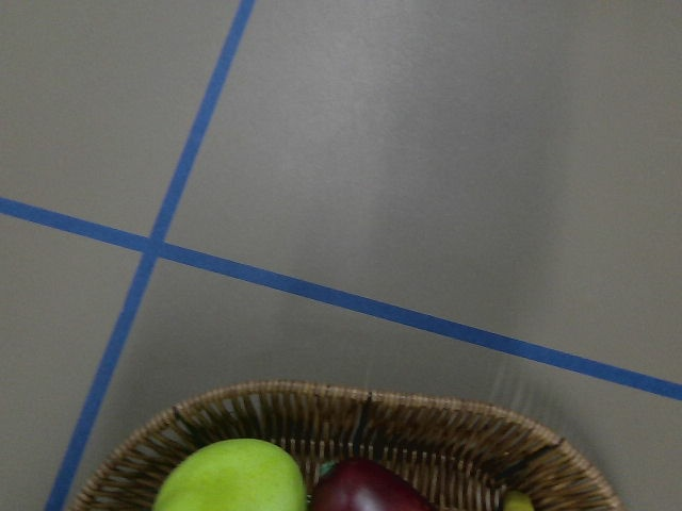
> How much larger is the depth of the spot at 487,275 than that of the spot at 240,484?
A: 6.8 inches
B: 12.9 inches
C: 3.6 inches
D: 1.9 inches
C
> Length of the straight line joining the spot at 303,60 and the spot at 599,164?
A: 8.6 inches
B: 5.9 inches
C: 2.8 inches
D: 4.1 inches
A
> Need depth of the spot at 413,112 from the camera.
A: 29.4 inches
B: 13.4 inches
C: 6.2 inches
B
> From where this photo was taken, how far away is the spot at 599,164?
A: 7.8 inches
B: 13.4 inches
B
> Depth estimate for the spot at 452,267, please.
A: 24.5 inches
B: 12.7 inches
C: 6.6 inches
D: 3.4 inches
B
